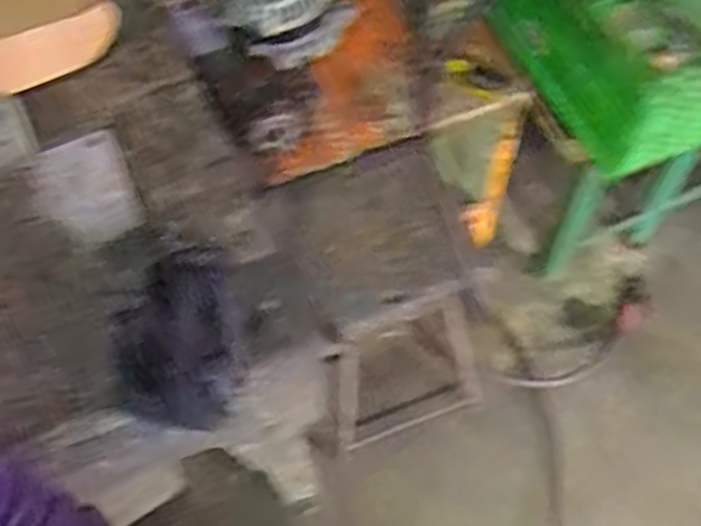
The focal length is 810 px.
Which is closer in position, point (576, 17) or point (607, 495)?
point (576, 17)

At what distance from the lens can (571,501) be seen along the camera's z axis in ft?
4.364

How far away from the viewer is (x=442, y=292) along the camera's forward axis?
3.369ft

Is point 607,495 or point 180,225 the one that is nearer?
point 180,225

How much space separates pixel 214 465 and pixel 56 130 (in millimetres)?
582

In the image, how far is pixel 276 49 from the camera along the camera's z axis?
3.768ft

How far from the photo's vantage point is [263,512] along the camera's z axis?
133.5 centimetres

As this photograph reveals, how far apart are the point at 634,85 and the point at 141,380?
28.75 inches

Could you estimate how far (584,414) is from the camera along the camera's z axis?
1408 mm

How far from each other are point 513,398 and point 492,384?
4.1 centimetres

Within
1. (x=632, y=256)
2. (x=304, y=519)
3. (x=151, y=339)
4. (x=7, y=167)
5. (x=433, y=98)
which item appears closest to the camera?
(x=151, y=339)

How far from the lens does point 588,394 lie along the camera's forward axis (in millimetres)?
1423

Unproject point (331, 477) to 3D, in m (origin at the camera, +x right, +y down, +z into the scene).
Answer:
(-0.033, 0.365, 1.378)

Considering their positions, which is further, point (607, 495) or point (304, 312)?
point (607, 495)

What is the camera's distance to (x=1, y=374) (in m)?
0.919

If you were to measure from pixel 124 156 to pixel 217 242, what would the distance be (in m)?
0.201

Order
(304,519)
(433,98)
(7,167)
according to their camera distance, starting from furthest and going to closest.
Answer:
(304,519)
(433,98)
(7,167)

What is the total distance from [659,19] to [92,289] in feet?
2.747

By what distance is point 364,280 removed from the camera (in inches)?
41.28

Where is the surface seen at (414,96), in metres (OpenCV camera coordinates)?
(0.094, -0.244, 1.196)

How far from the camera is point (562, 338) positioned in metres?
1.560

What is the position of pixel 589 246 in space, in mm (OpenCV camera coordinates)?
(451, -30, 1540)

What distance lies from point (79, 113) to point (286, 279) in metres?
0.374
